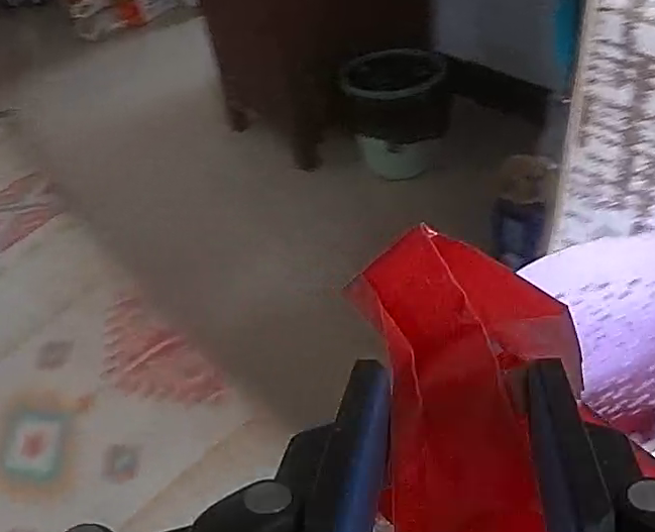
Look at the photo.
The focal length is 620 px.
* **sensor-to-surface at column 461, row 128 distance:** 1.67 meters
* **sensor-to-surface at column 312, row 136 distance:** 1.63 meters
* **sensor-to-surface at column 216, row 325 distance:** 1.34 meters
